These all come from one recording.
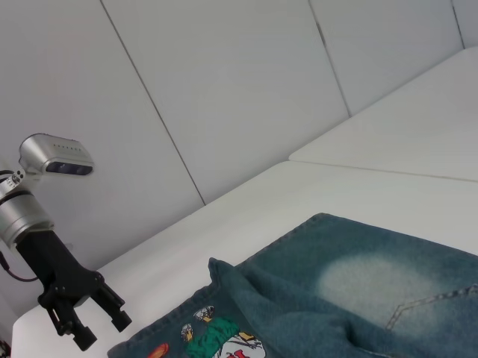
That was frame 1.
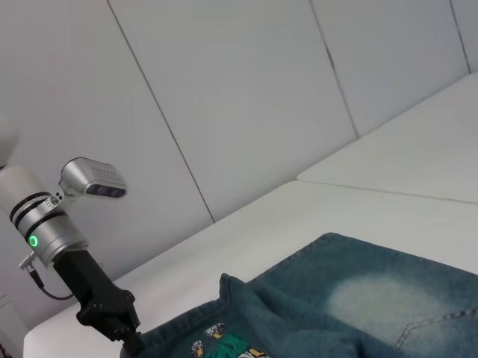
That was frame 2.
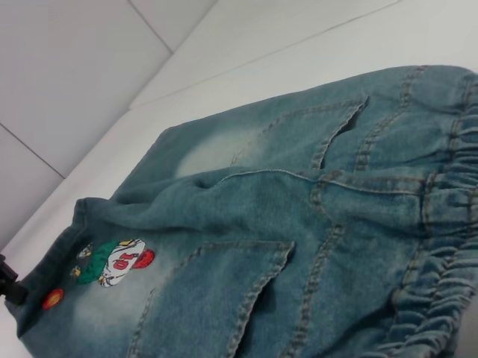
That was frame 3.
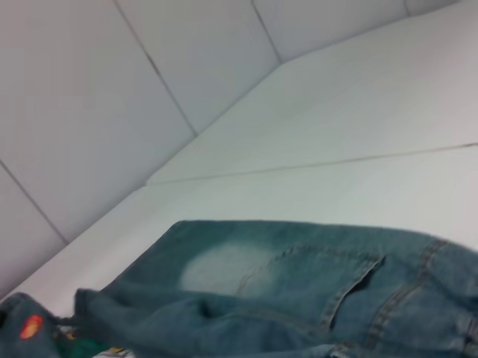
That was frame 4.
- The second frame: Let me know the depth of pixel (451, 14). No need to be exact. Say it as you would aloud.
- Forty-three inches
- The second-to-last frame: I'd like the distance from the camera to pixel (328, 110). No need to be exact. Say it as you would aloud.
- Sixteen inches
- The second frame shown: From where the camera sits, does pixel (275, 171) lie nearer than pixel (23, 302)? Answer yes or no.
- No
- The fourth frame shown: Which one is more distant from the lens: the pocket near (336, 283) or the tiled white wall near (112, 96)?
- The tiled white wall
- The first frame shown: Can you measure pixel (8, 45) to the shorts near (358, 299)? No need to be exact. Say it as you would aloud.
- Twenty-six inches
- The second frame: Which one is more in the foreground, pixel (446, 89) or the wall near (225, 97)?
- The wall near (225, 97)
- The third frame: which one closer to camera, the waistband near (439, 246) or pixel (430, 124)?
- The waistband near (439, 246)
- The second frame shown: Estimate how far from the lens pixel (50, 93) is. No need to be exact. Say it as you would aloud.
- Thirty-one inches
